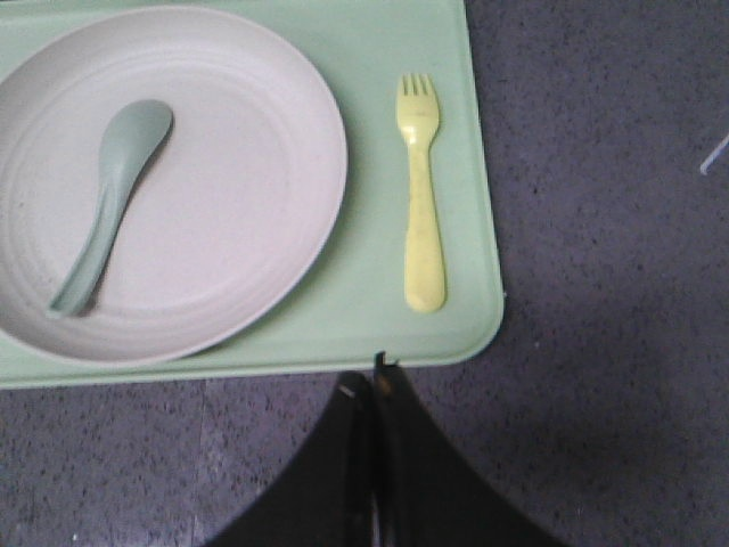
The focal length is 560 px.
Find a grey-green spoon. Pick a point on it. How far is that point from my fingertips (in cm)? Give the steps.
Where the fingertips would meet: pixel (375, 414), depth ≈ 11.7 cm
Grey-green spoon: pixel (138, 130), depth ≈ 33.8 cm
Ahead = object depth − fingertip depth = 33.8 − 11.7 = 22.1 cm
Right of the fingertips ≈ -13.6 cm
Down from the fingertips ≈ -11.0 cm
Distance = √(ahead² + right² + down²) = √(22.1² + (-13.6)² + (-11.0)²) = 28.2 cm
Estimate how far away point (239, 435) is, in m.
0.290
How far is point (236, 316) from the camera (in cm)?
29.5
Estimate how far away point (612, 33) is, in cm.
36.4
